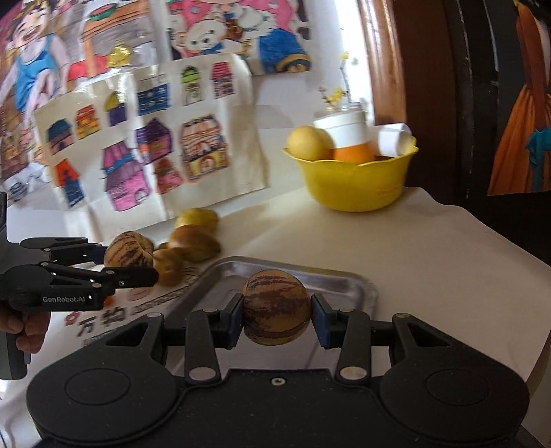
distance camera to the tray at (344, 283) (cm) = 26
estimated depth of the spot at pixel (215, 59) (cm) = 33
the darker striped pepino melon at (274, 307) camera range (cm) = 12
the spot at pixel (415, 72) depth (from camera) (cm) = 35
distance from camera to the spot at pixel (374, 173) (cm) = 32
